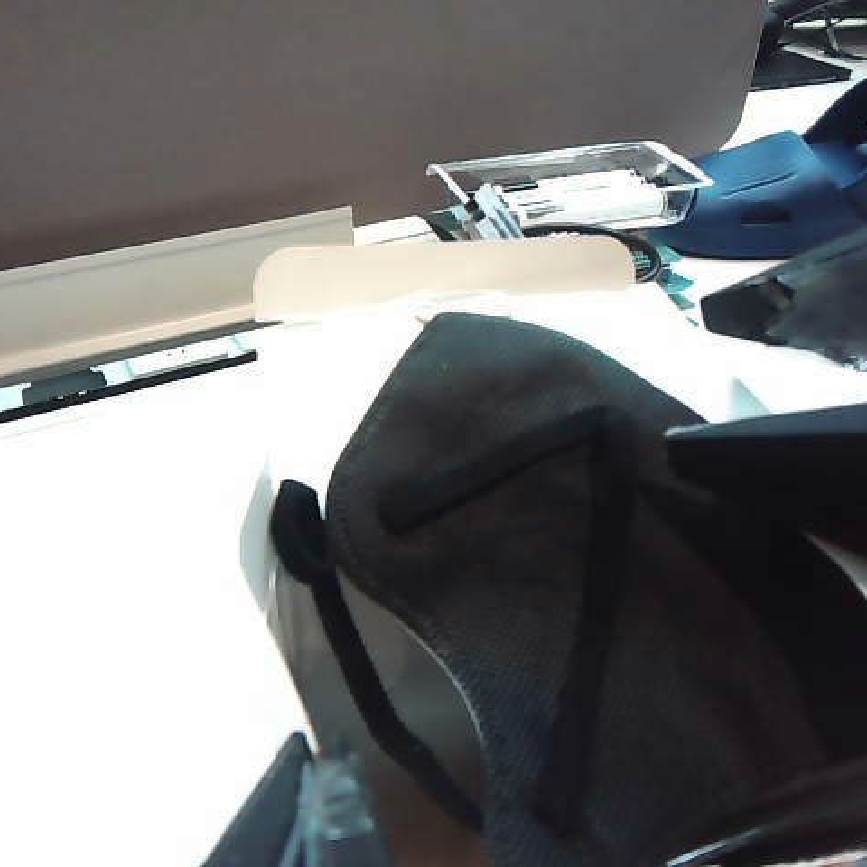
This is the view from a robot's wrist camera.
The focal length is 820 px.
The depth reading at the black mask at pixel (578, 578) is 150 millimetres.
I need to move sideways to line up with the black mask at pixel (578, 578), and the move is 42 millimetres right.
